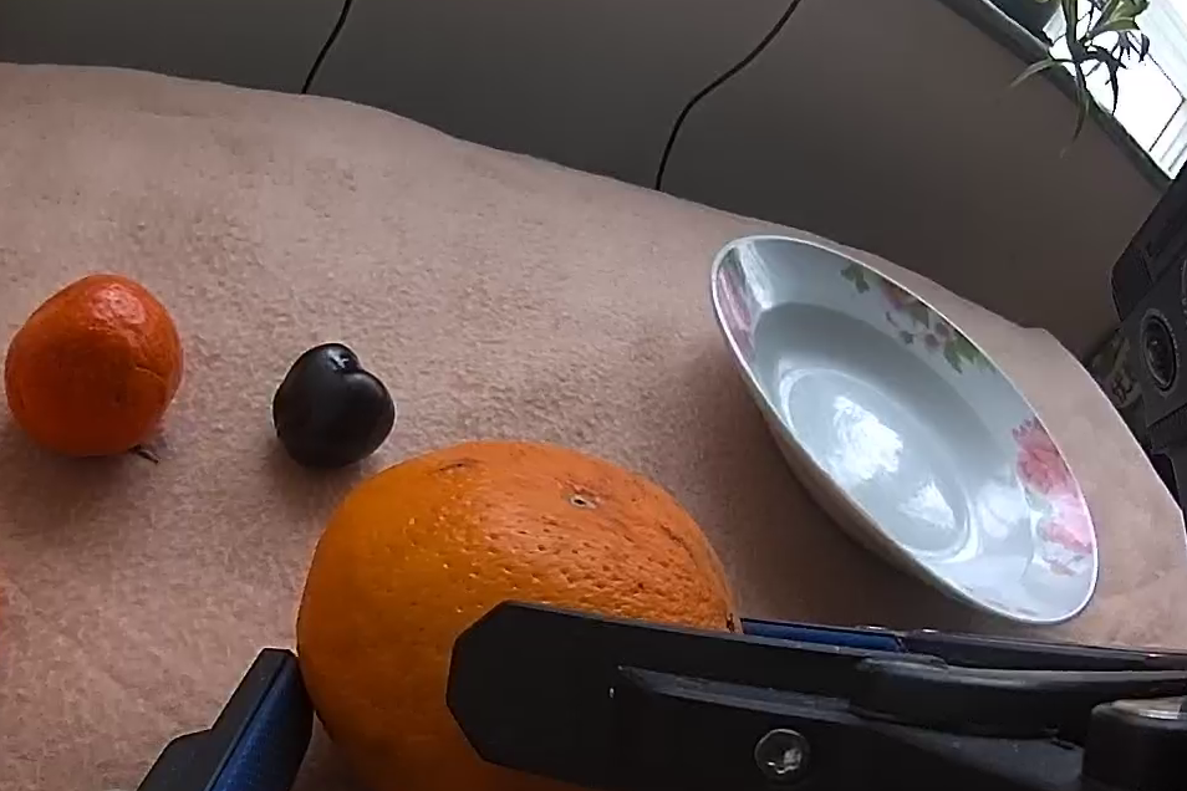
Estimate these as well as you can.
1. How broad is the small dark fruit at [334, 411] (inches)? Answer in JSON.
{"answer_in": 1.0}
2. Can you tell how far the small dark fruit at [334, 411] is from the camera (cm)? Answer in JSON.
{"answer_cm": 15.9}
